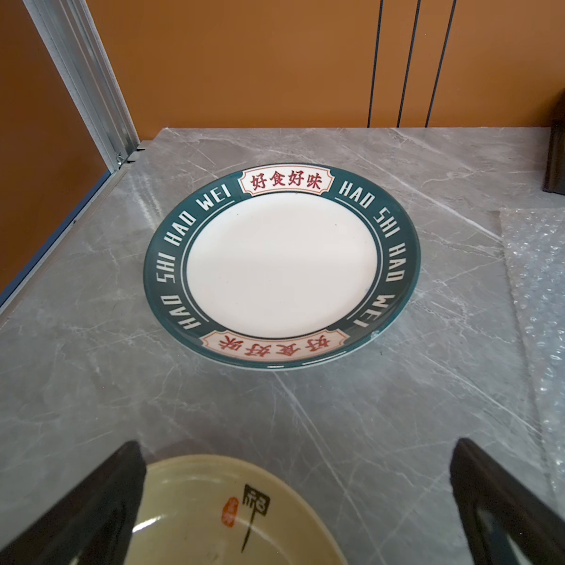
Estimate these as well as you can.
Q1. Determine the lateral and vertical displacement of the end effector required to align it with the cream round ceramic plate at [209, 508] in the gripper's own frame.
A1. left: 41 millimeters, down: 65 millimeters

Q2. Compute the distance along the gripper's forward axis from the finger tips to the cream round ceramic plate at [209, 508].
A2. 22 millimeters

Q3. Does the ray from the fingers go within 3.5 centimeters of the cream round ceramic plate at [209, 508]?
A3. no

